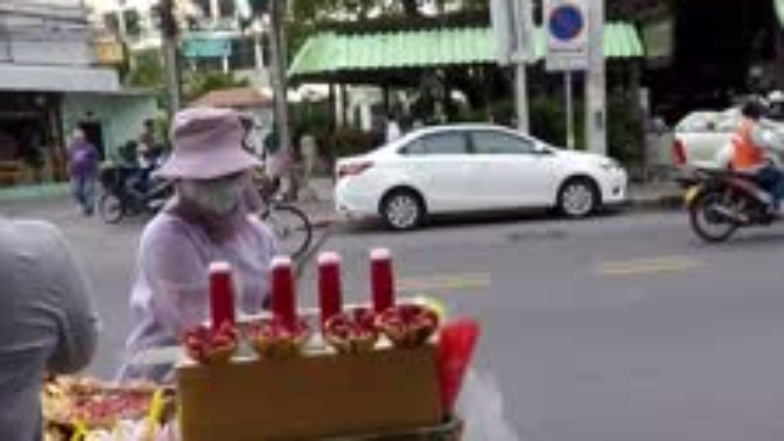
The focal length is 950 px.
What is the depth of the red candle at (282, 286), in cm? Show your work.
Endpoints: (283, 256), (282, 324)
Real size ~ 12.5 cm
Size in the image = sqrt((283 - 282)**2 + (324 - 256)**2) = 68 px
Distance from the camera = focal length * real size / size in the image = 950 * 12.5 / 68 = 174.6 cm
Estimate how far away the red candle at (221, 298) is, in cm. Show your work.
Endpoints: (221, 262), (222, 325)
Real size ~ 11.9 cm
Size in the image = sqrt((222 - 221)**2 + (325 - 262)**2) = 63 px
Distance from the camera = focal length * real size / size in the image = 950 * 11.9 / 63 = 179.4 cm
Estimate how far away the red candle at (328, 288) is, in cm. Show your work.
Endpoints: (327, 251), (331, 318)
Real size ~ 12.7 cm
Size in the image = sqrt((331 - 327)**2 + (318 - 251)**2) = 67 px
Distance from the camera = focal length * real size / size in the image = 950 * 12.7 / 67 = 180.1 cm
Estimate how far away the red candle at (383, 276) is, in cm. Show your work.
Endpoints: (380, 248), (383, 311)
Real size ~ 12.1 cm
Size in the image = sqrt((383 - 380)**2 + (311 - 248)**2) = 63 px
Distance from the camera = focal length * real size / size in the image = 950 * 12.1 / 63 = 182.5 cm
